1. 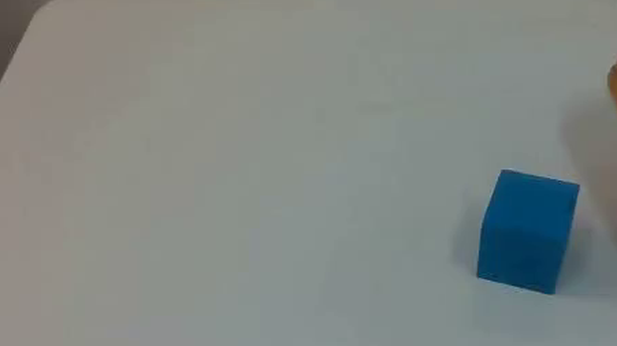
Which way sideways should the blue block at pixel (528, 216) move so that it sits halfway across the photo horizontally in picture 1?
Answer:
left
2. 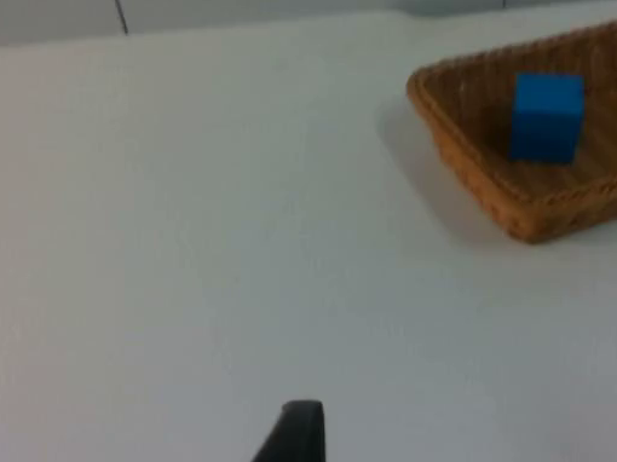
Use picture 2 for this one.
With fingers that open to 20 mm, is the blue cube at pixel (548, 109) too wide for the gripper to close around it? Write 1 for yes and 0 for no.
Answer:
1
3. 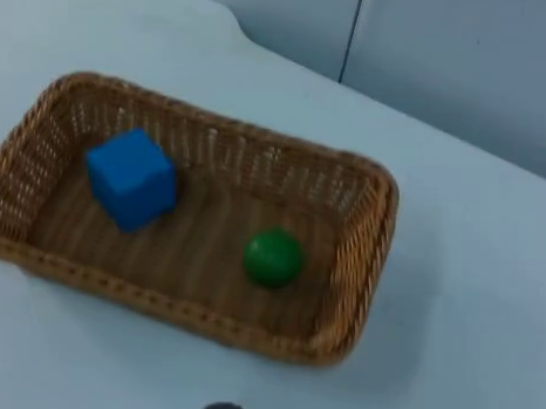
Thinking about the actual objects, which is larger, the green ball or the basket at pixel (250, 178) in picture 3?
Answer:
the basket
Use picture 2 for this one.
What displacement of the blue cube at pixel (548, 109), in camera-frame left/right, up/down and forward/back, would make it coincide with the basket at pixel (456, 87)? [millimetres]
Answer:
59 mm left, then 29 mm up, then 59 mm forward
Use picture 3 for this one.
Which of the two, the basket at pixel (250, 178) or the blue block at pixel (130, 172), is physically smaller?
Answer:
the blue block
